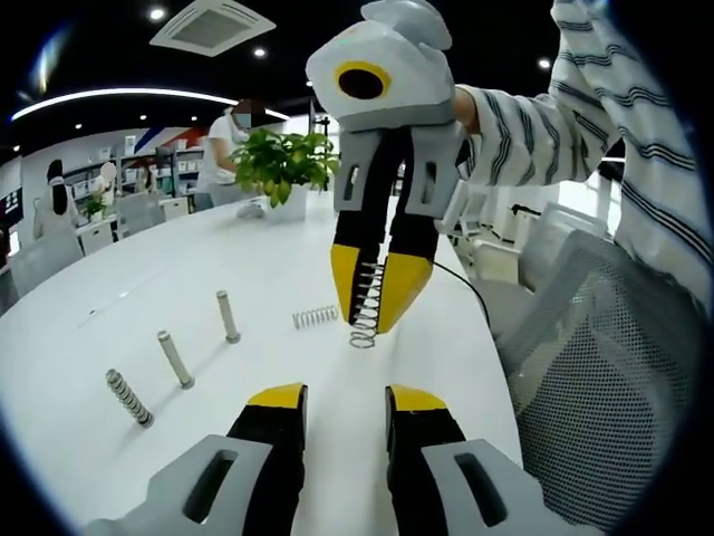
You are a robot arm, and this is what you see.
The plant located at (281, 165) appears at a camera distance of 63.8 cm.
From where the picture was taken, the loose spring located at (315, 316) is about 27.9 cm away.
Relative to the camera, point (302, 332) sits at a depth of 25.4 cm.
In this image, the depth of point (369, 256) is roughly 14.2 cm.
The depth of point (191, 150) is 404.0 cm.
